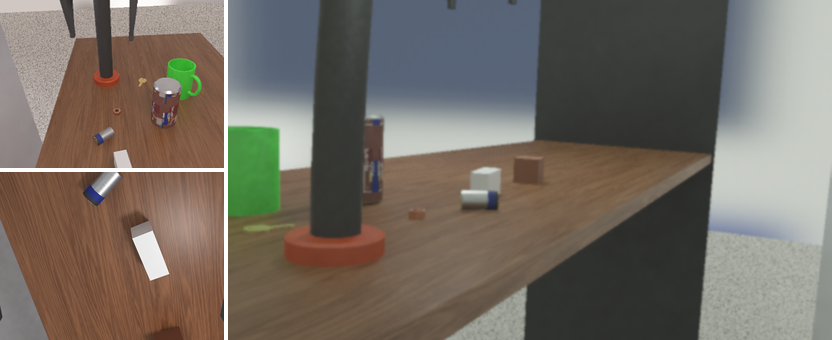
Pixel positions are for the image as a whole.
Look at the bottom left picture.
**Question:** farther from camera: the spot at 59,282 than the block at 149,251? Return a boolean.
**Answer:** true

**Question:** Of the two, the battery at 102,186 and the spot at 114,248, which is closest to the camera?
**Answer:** battery at 102,186

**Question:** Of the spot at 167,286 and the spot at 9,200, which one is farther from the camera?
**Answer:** spot at 167,286

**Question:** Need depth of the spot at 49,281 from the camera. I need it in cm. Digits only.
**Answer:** 43

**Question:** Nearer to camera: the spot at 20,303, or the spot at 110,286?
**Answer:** spot at 110,286

